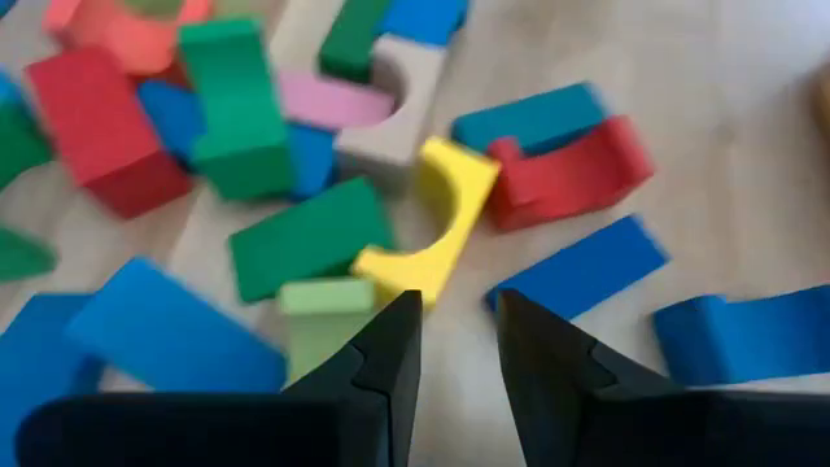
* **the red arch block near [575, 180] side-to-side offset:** 5.7cm right
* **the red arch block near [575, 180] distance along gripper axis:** 8.2cm
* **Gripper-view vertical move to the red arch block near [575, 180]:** up
